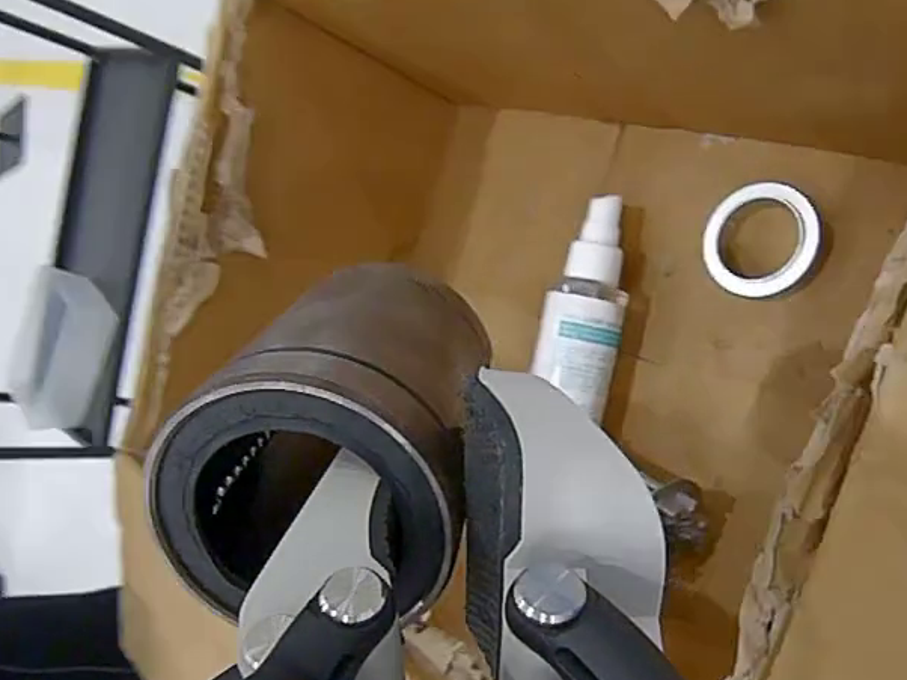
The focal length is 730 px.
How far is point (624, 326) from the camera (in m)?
0.367
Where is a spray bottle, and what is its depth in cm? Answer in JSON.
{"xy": [580, 330], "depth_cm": 34.3}
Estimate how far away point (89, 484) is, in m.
2.108
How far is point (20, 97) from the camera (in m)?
2.425
